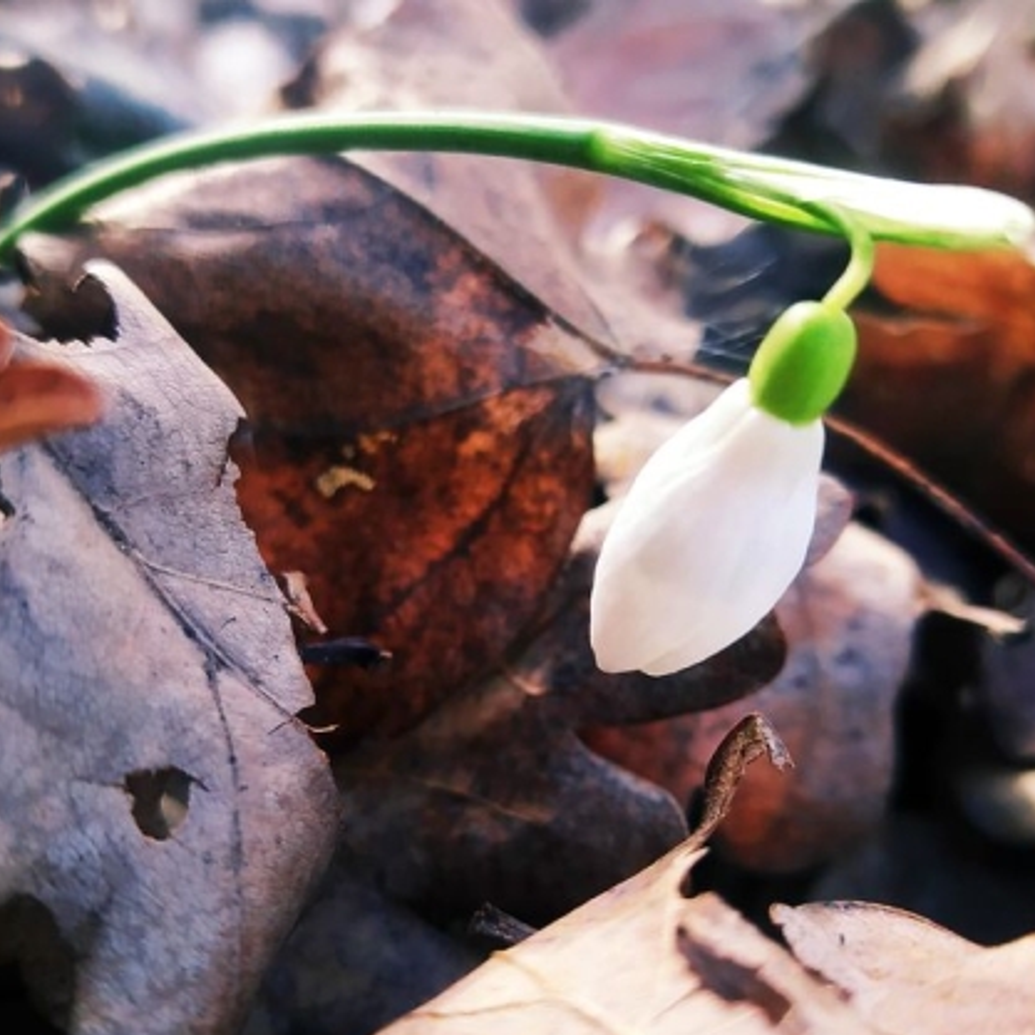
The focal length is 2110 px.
When the snowdrop flower and the curled dry leaf located at x=1008, y=373 are compared by distance to the camera, the closer is the snowdrop flower.
The brown dried leaf located at x=378, y=410 lies at a distance from the snowdrop flower located at x=725, y=507 of about 3.5 centimeters.
The distance from the camera to the spot at pixel x=373, y=683 is 14.0 centimeters.
Looking through the camera, the brown dried leaf located at x=378, y=410 is about 14.9 centimeters away.
The distance of the green flower stem located at x=564, y=150 from the curled dry leaf located at x=1008, y=373 is about 5.8 centimeters.
The distance separating the spot at pixel x=373, y=683 and the spot at pixel x=281, y=435 is roughly 1.9 centimeters.
Going straight from the spot at pixel x=358, y=512 to the spot at pixel x=1023, y=860 covers 5.3 centimeters.
